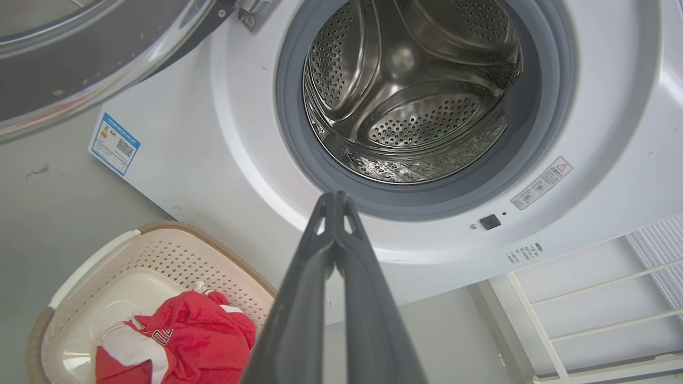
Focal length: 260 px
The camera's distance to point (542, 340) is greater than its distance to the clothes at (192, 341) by 44.8 inches.
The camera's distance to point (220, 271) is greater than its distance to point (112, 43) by 10.9 inches.
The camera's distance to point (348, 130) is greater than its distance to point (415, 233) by 13.4 inches.
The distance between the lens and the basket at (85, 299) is 14.1 inches.
